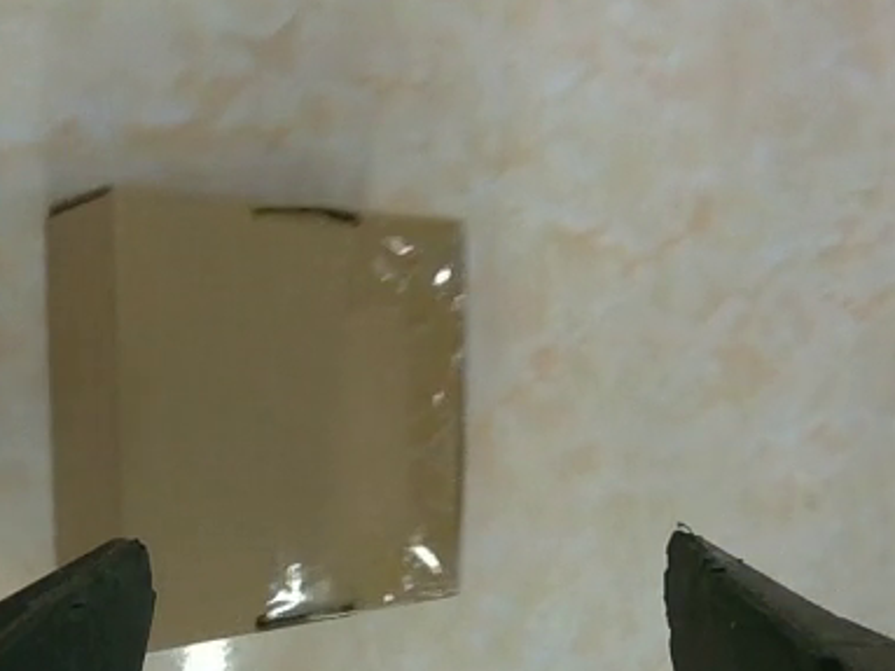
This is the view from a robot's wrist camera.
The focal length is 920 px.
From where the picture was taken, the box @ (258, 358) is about 9.0 inches away.
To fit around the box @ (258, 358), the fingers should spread 4.5 inches.
